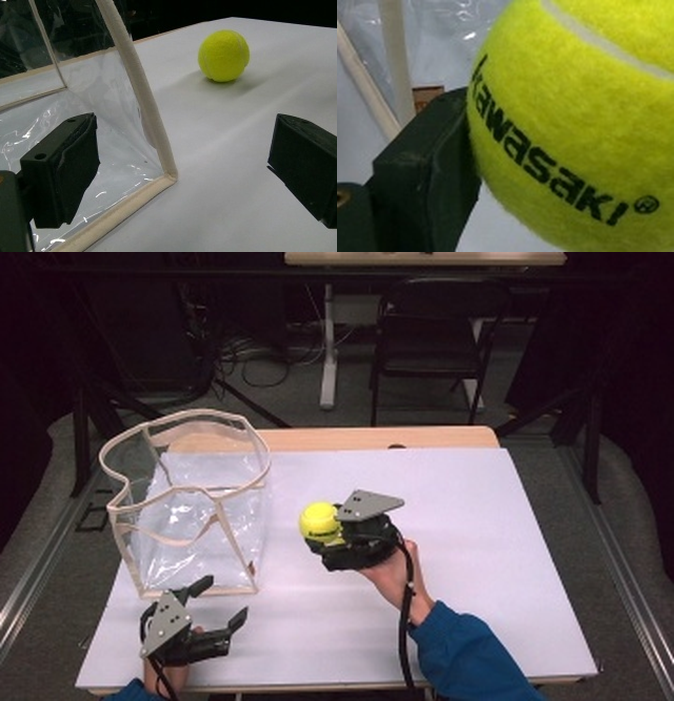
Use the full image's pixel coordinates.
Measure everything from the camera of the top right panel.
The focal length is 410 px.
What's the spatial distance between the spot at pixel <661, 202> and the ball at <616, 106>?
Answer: 1.8 centimeters
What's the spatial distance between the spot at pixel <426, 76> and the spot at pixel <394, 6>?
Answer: 12.7 centimeters
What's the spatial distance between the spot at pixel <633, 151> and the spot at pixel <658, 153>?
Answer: 0.4 centimeters
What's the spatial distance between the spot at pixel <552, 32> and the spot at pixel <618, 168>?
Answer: 2.4 centimeters
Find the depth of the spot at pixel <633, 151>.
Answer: 6.0 centimeters
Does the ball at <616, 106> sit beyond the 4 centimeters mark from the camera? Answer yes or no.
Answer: yes
